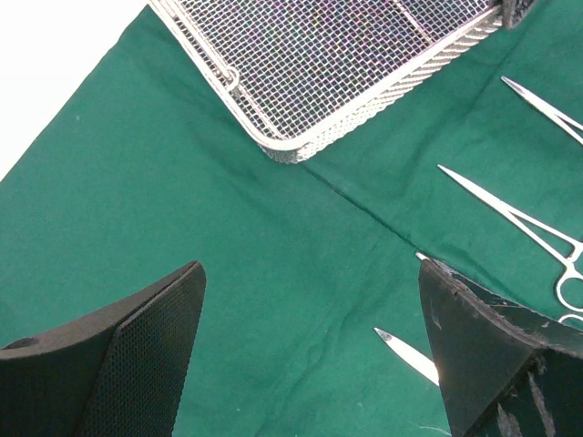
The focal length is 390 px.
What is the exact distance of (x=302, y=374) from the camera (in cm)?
30.2

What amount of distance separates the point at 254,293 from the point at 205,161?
11.9 centimetres

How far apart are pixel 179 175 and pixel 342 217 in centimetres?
14.2

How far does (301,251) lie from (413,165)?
116 mm

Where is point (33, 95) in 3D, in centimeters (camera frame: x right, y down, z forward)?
(-23.6, -11.3, 37.0)

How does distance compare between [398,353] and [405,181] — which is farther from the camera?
[405,181]

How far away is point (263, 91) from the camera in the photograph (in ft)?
1.111

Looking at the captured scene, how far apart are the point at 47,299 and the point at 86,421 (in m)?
0.310

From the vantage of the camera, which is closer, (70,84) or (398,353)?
(398,353)

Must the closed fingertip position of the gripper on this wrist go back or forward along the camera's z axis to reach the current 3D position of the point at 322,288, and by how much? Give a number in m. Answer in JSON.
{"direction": "forward", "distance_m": 0.162}

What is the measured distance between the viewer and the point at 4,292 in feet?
1.110

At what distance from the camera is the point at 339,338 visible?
30.4 cm

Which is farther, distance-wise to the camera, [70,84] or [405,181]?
[70,84]

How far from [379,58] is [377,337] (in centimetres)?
23.2

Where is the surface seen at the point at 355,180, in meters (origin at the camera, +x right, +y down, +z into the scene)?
(0.053, -0.031, 0.322)

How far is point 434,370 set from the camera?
0.959ft

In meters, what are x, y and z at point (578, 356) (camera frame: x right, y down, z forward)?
(0.045, 0.022, 0.059)

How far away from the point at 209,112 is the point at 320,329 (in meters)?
0.205

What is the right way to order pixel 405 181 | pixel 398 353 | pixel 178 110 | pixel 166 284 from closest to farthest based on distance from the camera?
pixel 166 284 → pixel 398 353 → pixel 405 181 → pixel 178 110

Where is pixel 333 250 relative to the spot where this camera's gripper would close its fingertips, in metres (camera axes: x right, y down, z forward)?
(0.026, 0.007, 0.166)

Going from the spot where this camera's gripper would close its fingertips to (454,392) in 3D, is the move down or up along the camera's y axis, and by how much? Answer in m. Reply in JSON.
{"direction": "down", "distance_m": 0.031}

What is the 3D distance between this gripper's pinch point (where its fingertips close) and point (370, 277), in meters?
0.171

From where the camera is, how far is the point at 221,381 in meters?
0.308

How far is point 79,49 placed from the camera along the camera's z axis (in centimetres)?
37.3

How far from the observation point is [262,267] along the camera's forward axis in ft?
1.046

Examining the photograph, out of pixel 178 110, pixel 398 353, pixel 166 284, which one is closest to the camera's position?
pixel 166 284

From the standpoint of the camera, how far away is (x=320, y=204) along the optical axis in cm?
32.2
